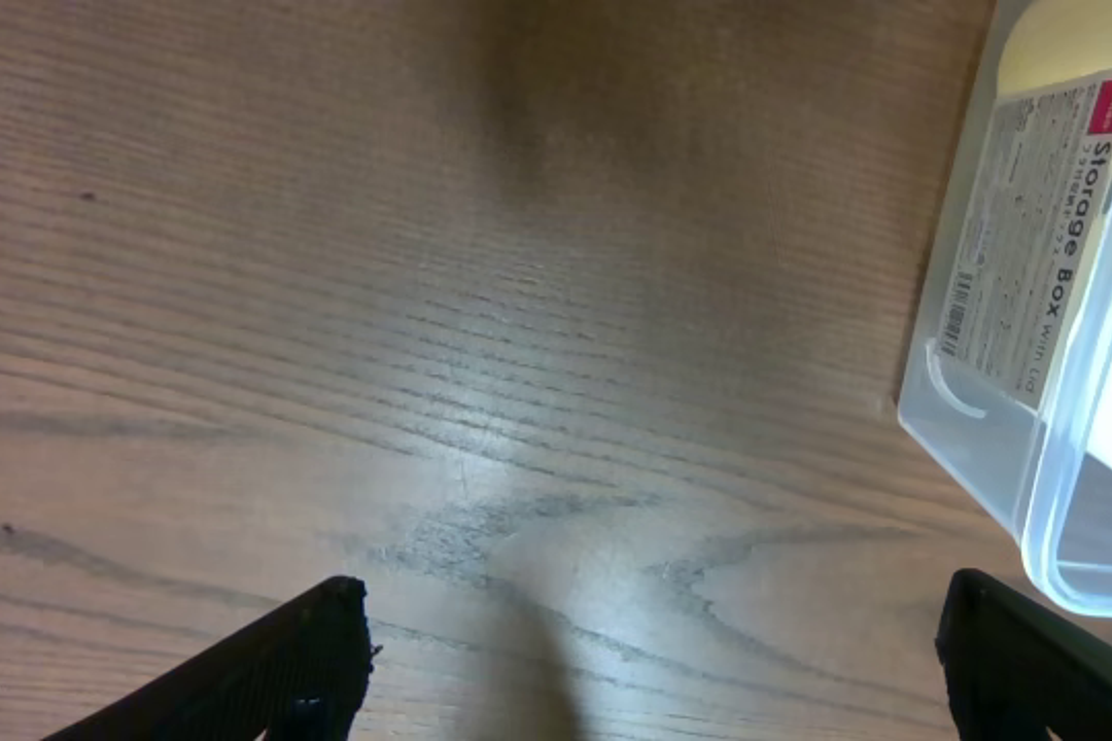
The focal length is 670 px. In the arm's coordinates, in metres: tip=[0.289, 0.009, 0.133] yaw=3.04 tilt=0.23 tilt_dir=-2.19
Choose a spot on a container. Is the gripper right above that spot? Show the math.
Container: pixel (1092, 75)
Going straight down, the gripper lands at: (590, 363)
Error right in the image ≈ 0.116 m
Error up in the image ≈ 0.086 m
Image right, in the arm's axes = (cos(yaw), sin(yaw)) = (cos(3.04), sin(3.04)) = (-0.995, 0.101)
Image up, in the arm's axes = (-sin(yaw), cos(yaw)) = (-0.101, -0.995)
Move = error right × image right + error up × image up = 0.116 × (-0.995, 0.101) + 0.086 × (-0.101, -0.995) = (-0.124, -0.074) m
Goal = tip + move = (0.289, 0.009) + (-0.124, -0.074) = (0.165, -0.065) m
Distance to move = √((-0.124)² + (-0.074)²) = 0.144 m
Lined up (within 0.02 m)? 0.144 ≥ 0.02, so no
